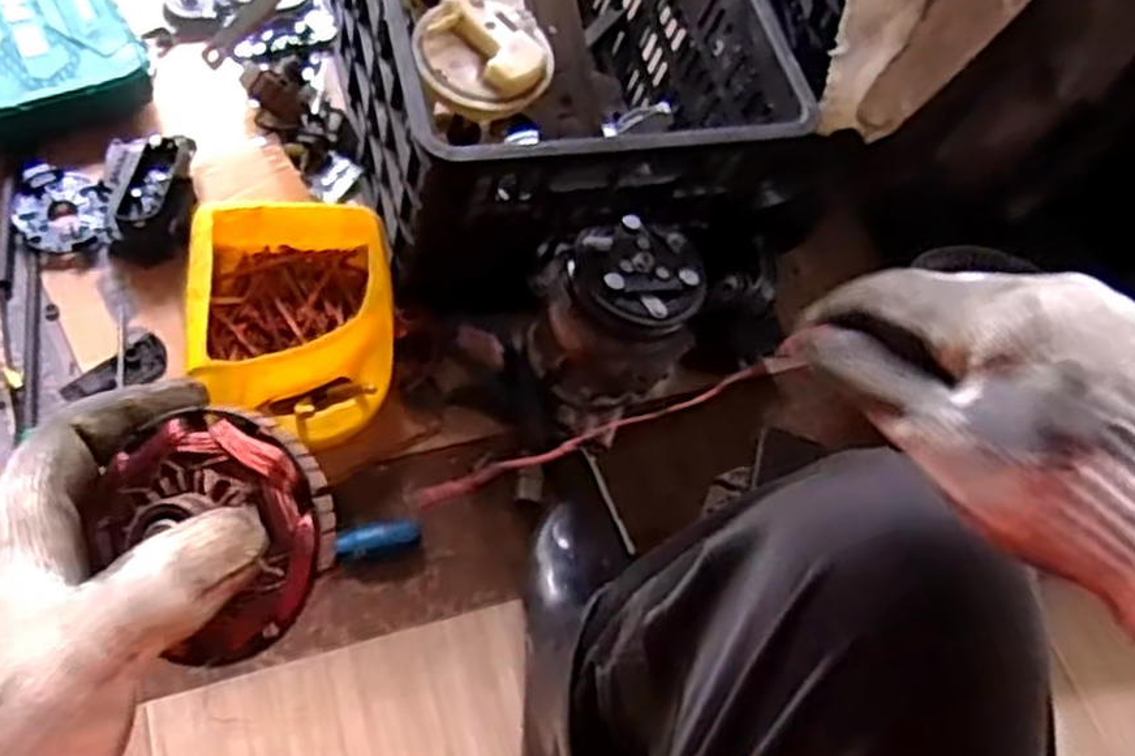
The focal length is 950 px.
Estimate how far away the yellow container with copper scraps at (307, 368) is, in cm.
86.8
